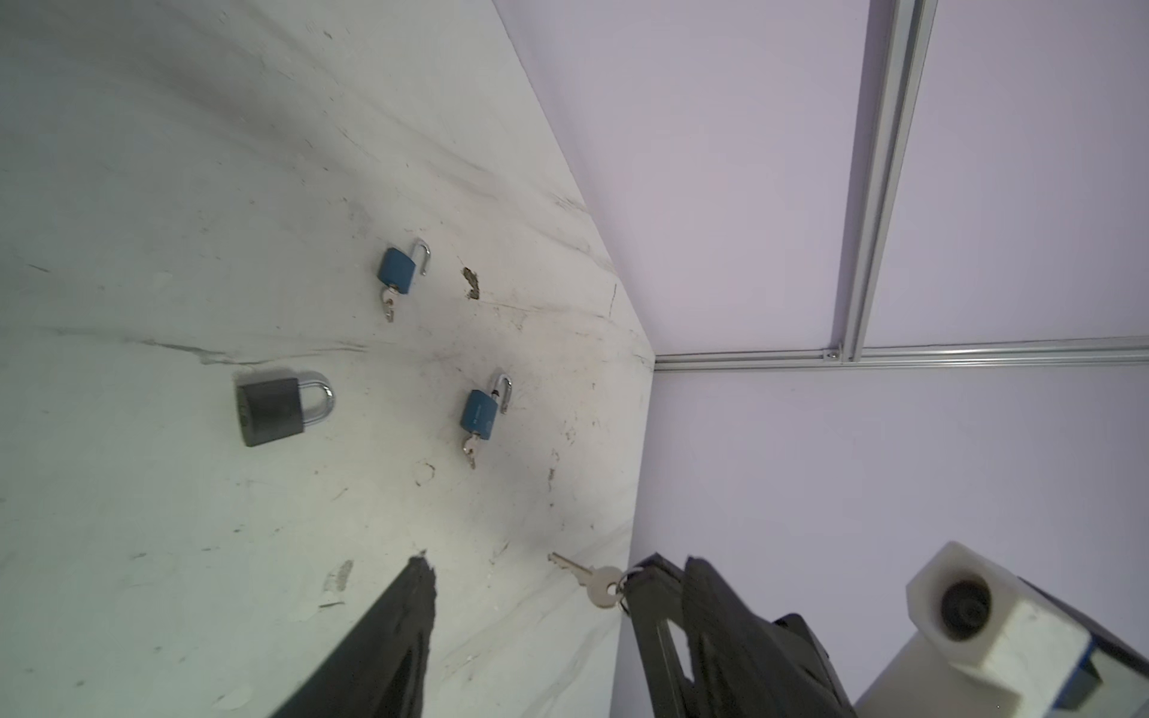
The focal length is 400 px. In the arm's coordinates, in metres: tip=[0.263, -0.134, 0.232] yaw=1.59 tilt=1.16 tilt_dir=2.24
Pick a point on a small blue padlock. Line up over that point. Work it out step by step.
Small blue padlock: at (485, 407)
Where the gripper would land: (161, 496)
Error right in the picture ≈ 0.221 m
Error up in the picture ≈ 0.039 m
Picture right, in the arm's axes = (cos(yaw), sin(yaw)) = (cos(1.59), sin(1.59)) = (-0.019, 1.000)
Picture up, in the arm's axes = (-sin(yaw), cos(yaw)) = (-1.000, -0.019)
Move = error right × picture right + error up × picture up = 0.221 × (-0.019, 1.000) + 0.039 × (-1.000, -0.019) = (-0.043, 0.220) m
Target = tip + move = (0.263, -0.134) + (-0.043, 0.220) = (0.220, 0.086) m
Length of the move = √((-0.043)² + 0.220²) = 0.224 m
Lined up already (within 0.02 m)? 0.224 ≥ 0.02, so no
